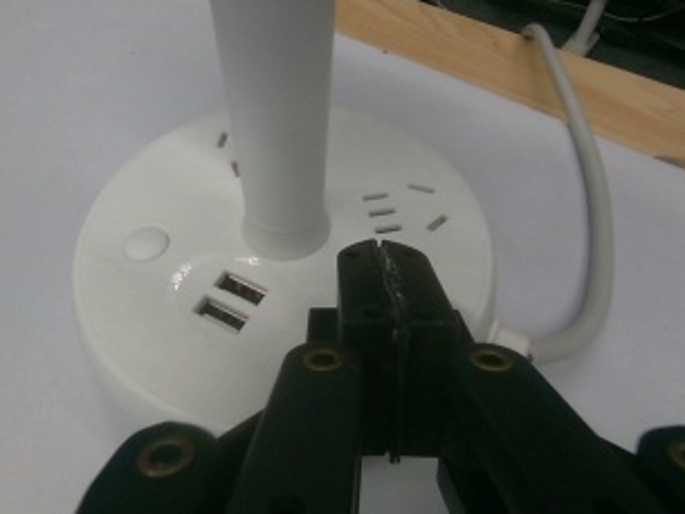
The depth of the spot at pixel <140, 450> is 0.057 m.
In camera coordinates, the spot at pixel <425, 207> has a depth of 0.145 m.
The camera depth at the spot at pixel <207, 124> is 0.161 m.
From the camera's viewpoint, the closer of the spot at pixel <461, 353> and the spot at pixel <528, 212> is the spot at pixel <461, 353>.
